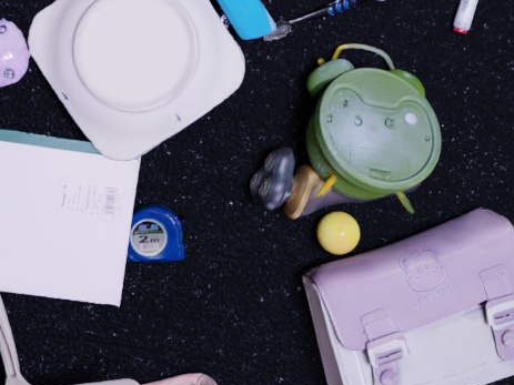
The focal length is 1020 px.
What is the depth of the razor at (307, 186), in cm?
95.5
